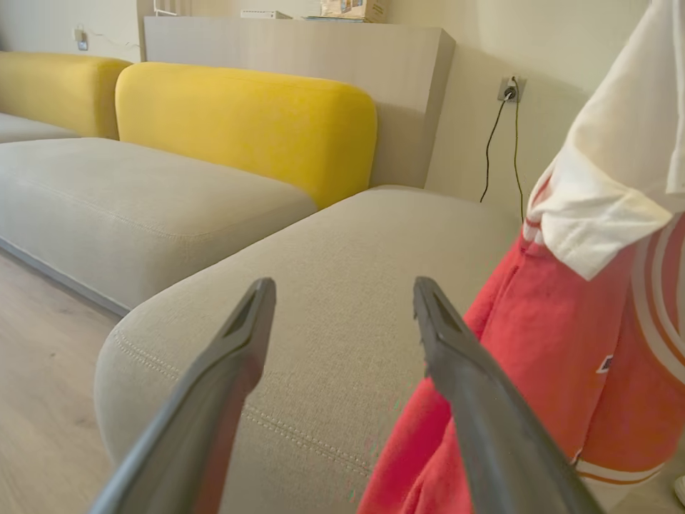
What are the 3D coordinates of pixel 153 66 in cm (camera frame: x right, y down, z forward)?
(-76.0, -76.5, 137.3)

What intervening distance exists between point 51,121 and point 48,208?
1.20 meters

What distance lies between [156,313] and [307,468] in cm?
28.8

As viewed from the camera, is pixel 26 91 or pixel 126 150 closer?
pixel 126 150

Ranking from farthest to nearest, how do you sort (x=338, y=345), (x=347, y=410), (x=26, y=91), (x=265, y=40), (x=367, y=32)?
(x=26, y=91) → (x=265, y=40) → (x=367, y=32) → (x=338, y=345) → (x=347, y=410)

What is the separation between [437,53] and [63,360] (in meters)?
1.35

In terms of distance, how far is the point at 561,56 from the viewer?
112.0 cm

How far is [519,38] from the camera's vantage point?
115.9 centimetres

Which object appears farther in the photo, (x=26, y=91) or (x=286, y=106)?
(x=26, y=91)

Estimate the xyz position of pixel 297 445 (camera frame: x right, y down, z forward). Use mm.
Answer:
(-44, 184, 344)

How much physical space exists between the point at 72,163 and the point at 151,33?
100.5 centimetres

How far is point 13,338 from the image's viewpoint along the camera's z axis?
0.86 m

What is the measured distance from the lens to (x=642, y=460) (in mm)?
207

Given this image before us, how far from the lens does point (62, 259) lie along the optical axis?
908mm

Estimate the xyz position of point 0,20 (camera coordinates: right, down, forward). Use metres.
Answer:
(-2.294, -1.583, 2.196)

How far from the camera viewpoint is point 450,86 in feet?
4.27

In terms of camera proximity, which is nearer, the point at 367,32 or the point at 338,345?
the point at 338,345

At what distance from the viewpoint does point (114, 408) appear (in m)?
0.44

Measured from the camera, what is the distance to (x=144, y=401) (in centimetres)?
41.1

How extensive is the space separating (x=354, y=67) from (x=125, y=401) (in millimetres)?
1216

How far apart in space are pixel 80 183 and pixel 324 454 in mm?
954

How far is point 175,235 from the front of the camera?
74.1 cm

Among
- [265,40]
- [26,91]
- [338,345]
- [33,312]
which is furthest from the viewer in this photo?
[26,91]
